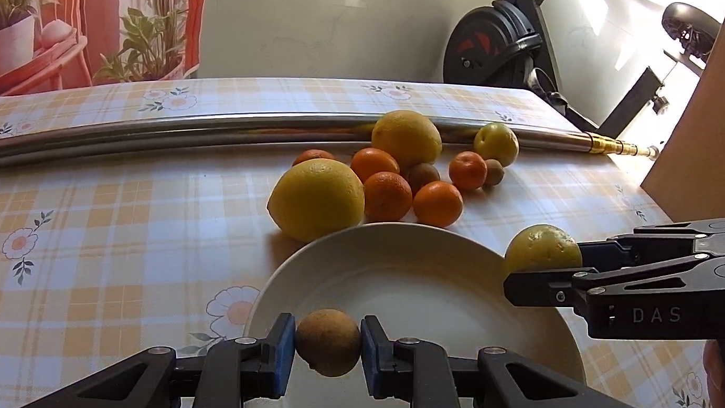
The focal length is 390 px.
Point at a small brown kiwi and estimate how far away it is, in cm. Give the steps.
Position in the image: (328, 342)
Edges: (328, 309), (328, 377)
Size in pixels = 377 - 309 = 68 px
Actual size ~ 2.4 cm
Depth = focal length * actual size / size in pixels = 390 * 2.4 / 68 = 13.8 cm
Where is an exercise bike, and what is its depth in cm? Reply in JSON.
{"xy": [506, 33], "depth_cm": 106.3}
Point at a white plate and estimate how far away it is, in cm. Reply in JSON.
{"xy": [417, 269], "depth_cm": 25.4}
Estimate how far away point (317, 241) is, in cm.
22.9
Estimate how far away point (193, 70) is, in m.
1.147
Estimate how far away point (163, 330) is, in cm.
20.3
